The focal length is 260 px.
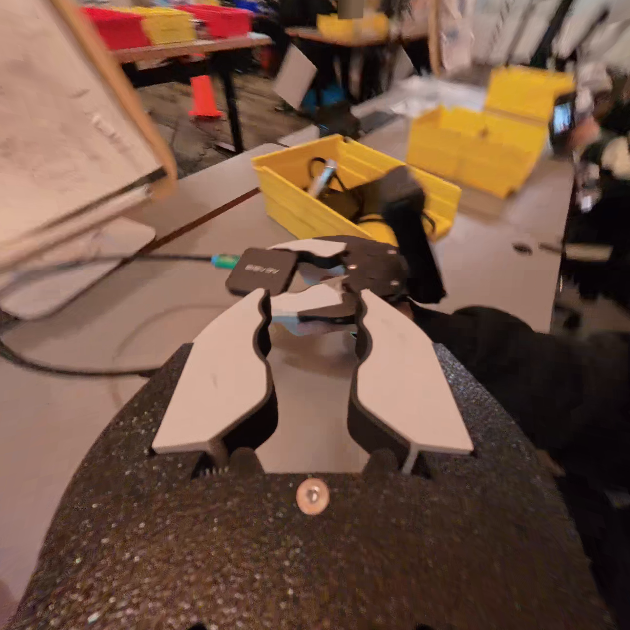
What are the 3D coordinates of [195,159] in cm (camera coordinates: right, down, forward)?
(-103.6, -134.1, 228.2)

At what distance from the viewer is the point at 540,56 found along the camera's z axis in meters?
1.923

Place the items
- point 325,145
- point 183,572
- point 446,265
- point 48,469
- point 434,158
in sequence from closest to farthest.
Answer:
point 183,572
point 48,469
point 446,265
point 325,145
point 434,158

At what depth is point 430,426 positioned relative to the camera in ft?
0.215

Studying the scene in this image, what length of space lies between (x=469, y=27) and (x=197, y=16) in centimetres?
157.9

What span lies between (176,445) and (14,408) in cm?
36.1

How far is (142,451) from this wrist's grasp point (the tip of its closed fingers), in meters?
0.101

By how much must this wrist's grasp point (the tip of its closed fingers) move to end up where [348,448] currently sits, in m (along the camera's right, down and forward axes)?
(0.035, 0.147, 0.127)

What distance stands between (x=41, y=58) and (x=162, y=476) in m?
0.478

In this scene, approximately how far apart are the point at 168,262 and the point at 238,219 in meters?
0.160

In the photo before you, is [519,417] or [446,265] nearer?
[519,417]

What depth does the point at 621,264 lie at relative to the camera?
764 mm

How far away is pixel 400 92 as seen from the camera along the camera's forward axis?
1.196 meters

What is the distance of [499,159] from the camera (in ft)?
1.925

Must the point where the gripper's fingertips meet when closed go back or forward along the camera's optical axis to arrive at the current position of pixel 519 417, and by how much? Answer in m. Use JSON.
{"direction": "forward", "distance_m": 0.109}

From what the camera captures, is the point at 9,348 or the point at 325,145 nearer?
the point at 9,348

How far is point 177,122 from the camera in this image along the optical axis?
281.6 centimetres

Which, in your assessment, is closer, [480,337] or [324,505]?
[324,505]

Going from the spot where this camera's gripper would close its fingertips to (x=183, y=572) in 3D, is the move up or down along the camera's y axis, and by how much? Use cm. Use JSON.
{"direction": "down", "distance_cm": 5.0}

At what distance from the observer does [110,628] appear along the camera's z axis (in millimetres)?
36

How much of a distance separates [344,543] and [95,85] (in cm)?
51.3

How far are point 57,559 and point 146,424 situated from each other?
2.5 centimetres

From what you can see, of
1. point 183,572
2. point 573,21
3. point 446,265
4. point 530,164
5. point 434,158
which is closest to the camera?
point 183,572

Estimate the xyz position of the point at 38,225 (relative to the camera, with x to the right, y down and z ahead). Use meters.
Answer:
(-0.304, -0.099, 0.290)

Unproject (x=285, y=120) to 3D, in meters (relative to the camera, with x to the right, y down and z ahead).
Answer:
(-0.334, -2.209, 3.003)

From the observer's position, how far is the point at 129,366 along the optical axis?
12.36 inches

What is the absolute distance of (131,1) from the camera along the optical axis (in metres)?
3.629
